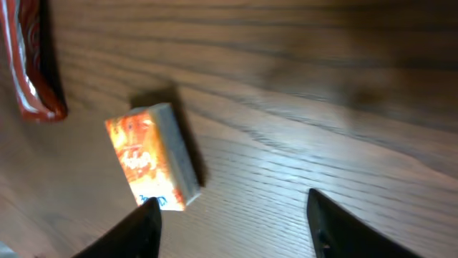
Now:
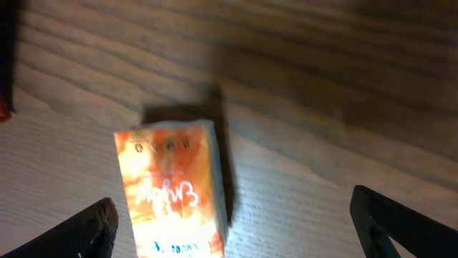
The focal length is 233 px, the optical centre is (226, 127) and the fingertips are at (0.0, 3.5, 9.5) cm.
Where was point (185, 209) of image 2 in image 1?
[151, 172]
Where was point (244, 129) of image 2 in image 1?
[194, 106]
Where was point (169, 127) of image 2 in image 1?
[132, 113]
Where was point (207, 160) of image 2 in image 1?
[156, 135]
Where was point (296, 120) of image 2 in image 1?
[228, 93]
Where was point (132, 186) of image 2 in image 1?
[120, 157]
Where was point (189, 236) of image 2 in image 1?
[158, 191]
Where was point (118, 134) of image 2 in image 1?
[107, 121]
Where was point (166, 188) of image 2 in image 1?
[136, 158]
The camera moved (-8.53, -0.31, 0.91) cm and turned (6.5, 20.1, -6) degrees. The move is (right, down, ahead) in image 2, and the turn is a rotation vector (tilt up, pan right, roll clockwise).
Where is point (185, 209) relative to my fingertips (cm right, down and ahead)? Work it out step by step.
Same point in image 1: (151, 172)
Lens distortion: small
Without the rotation = (151, 172) rotated by (-6.5, -20.1, 6) degrees = (32, 198)
Disparity in x = 32 - 185 = -153 px
Pixels from centre = 32 - 226 = -194 px
Depth = (focal length * move right - pixels from centre * move ahead) / disparity = (233 * (-8.53) - (-194) * 0.91) / (-153) = (-1987.49 - (-176.54)) / (-153) = -1810.95 / (-153) = 11.8 cm
Right of the camera = (x - centre x) * depth / focal length = (185 - 226) * 11.8 / 233 = -2.1 cm
Down from the camera = (y - centre y) * depth / focal length = (209 - 127) * 11.8 / 233 = 4.2 cm
From the fingertips = (right, down, depth) - fingertips = (-2.1, 4.2, 11.8) - (0.0, 3.5, 9.5) = (-2.1, 0.7, 2.3) cm
Between the fingers? no
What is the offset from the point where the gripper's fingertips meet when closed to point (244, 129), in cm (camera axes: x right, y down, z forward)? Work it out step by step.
Same point in image 1: (194, 106)
Lens distortion: small
Without the rotation = (194, 106) rotated by (-6.5, -20.1, 6) degrees = (104, 124)
Disparity in x = 104 - 244 = -140 px
Pixels from centre = 104 - 226 = -122 px
Depth = (focal length * move right - pixels from centre * move ahead) / disparity = (233 * (-8.53) - (-122) * 0.91) / (-140) = (-1987.49 - (-111.02)) / (-140) = -1876.47 / (-140) = 13.4 cm
Right of the camera = (x - centre x) * depth / focal length = (244 - 226) * 13.4 / 233 = 1.0 cm
Down from the camera = (y - centre y) * depth / focal length = (129 - 127) * 13.4 / 233 = 0.1 cm
From the fingertips = (right, down, depth) - fingertips = (1.0, 0.1, 13.4) - (0.0, 3.5, 9.5) = (1.0, -3.4, 3.9) cm
Between the fingers? no
